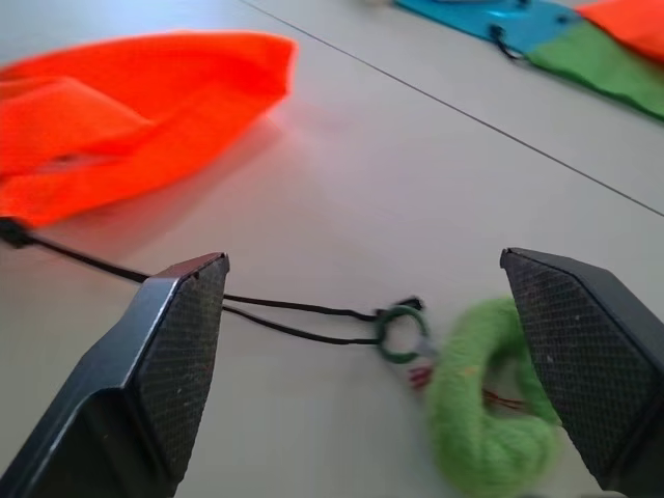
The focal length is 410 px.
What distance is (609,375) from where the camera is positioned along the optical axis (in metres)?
0.064

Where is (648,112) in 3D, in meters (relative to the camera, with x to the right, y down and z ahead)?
(0.243, -0.102, 0.305)

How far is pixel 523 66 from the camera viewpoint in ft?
1.139

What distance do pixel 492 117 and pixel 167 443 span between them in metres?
0.295

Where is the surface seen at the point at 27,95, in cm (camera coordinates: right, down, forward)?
(-14.8, -7.6, 20.1)

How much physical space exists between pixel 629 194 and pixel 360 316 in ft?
0.619

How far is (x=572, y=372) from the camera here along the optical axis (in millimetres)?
73

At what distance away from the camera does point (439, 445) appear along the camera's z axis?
133mm

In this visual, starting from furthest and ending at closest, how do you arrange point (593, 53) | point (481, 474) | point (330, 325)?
point (593, 53), point (330, 325), point (481, 474)

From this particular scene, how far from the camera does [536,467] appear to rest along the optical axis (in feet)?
0.416

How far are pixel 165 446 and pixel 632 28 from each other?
494 mm

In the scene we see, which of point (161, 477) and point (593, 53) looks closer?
point (161, 477)

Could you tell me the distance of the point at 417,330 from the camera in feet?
0.546

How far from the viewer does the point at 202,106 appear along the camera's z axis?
0.237m

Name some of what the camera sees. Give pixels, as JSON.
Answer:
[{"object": "dark cord", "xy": [292, 305]}]

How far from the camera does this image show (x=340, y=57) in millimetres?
333

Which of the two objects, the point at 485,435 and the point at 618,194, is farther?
the point at 618,194

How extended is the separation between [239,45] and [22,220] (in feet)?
0.490
